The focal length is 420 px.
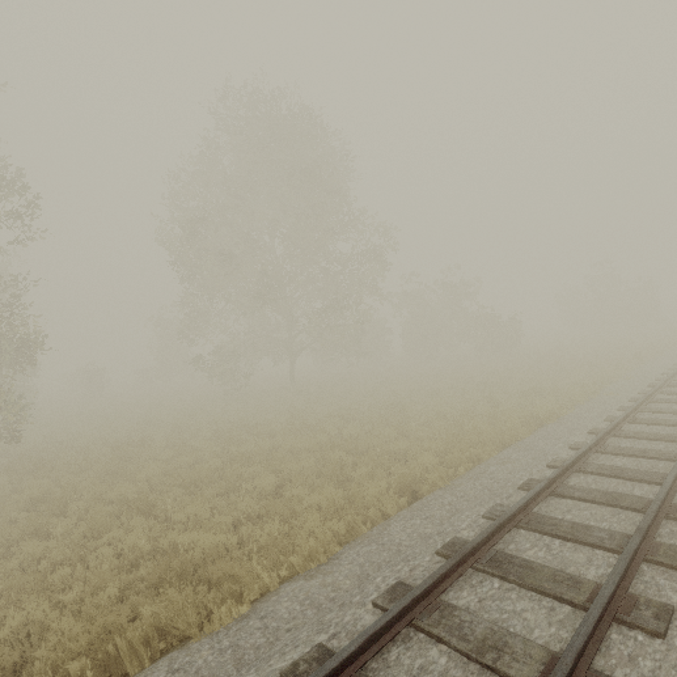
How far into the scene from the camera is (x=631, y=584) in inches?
171

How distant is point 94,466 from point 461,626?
12.5m

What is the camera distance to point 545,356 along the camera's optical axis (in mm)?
26966

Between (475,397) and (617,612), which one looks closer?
(617,612)

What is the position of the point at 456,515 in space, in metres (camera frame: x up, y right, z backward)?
(-2.92, 1.96, -6.78)

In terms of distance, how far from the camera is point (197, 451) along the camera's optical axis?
1306 centimetres

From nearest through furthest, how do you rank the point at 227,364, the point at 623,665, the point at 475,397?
the point at 623,665 → the point at 475,397 → the point at 227,364

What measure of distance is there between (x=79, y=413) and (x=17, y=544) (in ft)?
67.6

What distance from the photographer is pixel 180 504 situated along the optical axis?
919 centimetres

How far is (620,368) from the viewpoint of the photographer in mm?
17985

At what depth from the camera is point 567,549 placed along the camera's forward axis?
516 centimetres

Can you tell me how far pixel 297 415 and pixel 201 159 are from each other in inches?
608

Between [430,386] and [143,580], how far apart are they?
16806mm

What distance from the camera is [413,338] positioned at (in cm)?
3349

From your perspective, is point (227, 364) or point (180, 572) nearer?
point (180, 572)

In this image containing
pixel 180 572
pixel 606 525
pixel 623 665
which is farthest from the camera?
pixel 180 572

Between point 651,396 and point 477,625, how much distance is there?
439 inches

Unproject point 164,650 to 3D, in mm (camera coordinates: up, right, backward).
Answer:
(-3828, -2119, -5232)

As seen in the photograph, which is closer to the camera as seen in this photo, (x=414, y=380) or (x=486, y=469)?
(x=486, y=469)

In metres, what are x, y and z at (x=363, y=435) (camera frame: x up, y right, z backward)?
(-3.15, 0.84, -13.49)

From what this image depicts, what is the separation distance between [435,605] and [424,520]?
7.88ft

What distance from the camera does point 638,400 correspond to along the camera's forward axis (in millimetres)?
11773

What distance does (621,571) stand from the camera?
4.25m
